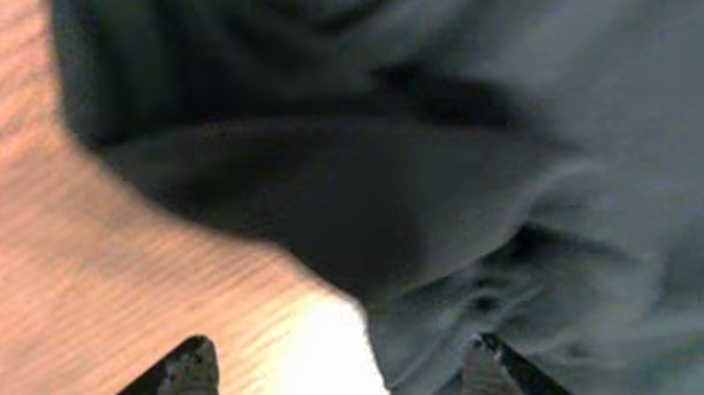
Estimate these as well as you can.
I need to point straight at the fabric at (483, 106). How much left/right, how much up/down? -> 1.8 in to the right, 1.0 in up
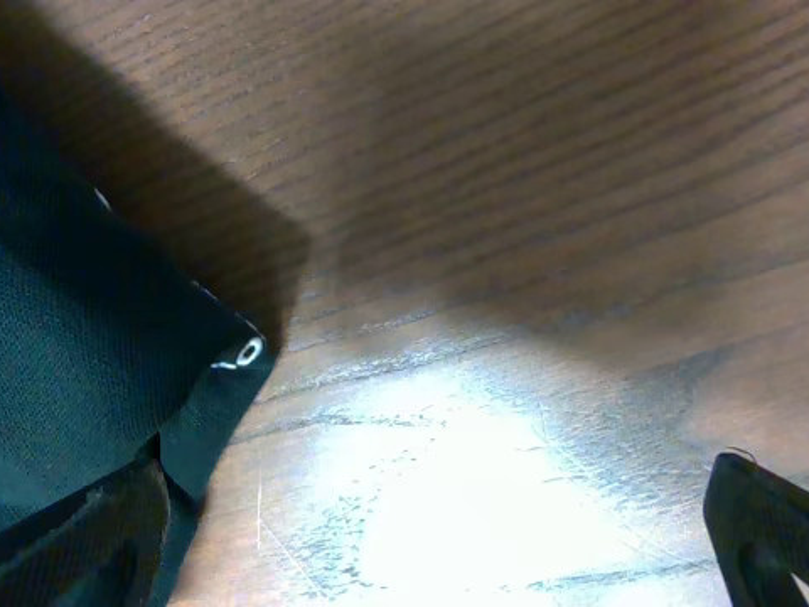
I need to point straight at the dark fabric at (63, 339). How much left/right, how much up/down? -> 3.2 in to the left, 0.5 in up
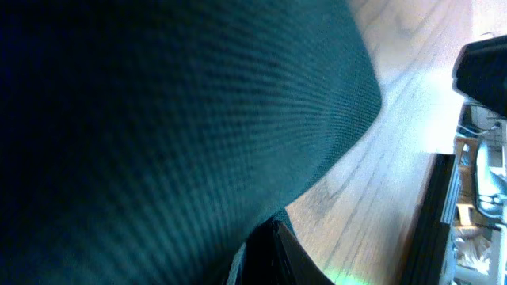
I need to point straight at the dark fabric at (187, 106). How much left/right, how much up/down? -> 0.7 in to the left, 2.0 in up
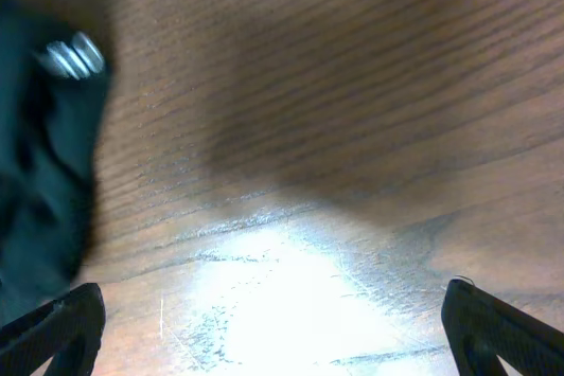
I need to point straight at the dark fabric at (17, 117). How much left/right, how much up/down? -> 4.3 in to the left, 1.4 in up
